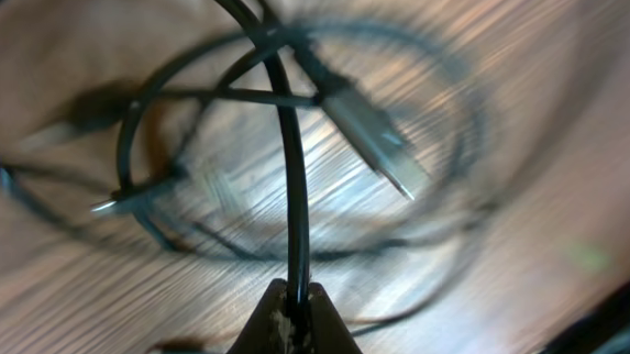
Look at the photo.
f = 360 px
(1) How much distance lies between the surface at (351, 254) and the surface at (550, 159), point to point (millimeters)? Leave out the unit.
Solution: 151
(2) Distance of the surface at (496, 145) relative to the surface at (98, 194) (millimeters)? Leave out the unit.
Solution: 220
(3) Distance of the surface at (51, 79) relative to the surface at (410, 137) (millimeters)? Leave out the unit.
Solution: 168
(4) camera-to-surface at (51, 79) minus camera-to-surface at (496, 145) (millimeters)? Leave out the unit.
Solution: -92
